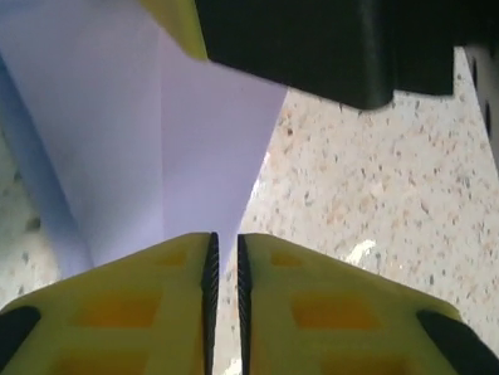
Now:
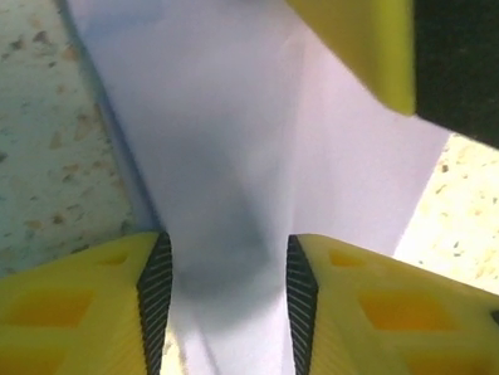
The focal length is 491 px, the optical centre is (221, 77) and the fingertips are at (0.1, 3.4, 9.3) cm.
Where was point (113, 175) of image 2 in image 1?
[4, 135]
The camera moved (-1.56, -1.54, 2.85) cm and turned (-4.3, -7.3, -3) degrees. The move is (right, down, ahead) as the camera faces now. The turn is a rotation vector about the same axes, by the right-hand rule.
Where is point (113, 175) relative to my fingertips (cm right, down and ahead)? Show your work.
In image 1: (4, 135)
Lens distortion: small
Without the rotation = (4, 135) rotated by (4.3, 7.3, 3) degrees = (74, 87)
Disparity in y = 87 - 175 = -88 px
Pixels from centre = 87 - 77 = 10 px
Depth = (focal length · move down - pixels from centre · move ahead) / disparity = (491 · (-1.54) - 10 · 2.85) / (-88) = (-756.14 - 28.5) / (-88) = -784.64 / (-88) = 8.9 cm
Right of the camera = (x - centre x) · depth / focal length = (113 - 221) · 8.9 / 491 = -2.0 cm
Down from the camera = (y - centre y) · depth / focal length = (175 - 77) · 8.9 / 491 = 1.8 cm
Offset = (right, down, depth) - fingertips = (-2.0, 1.8, 8.9) - (0.1, 3.4, 9.3) = (-2.1, -1.6, -0.4) cm
Between the fingers? maybe
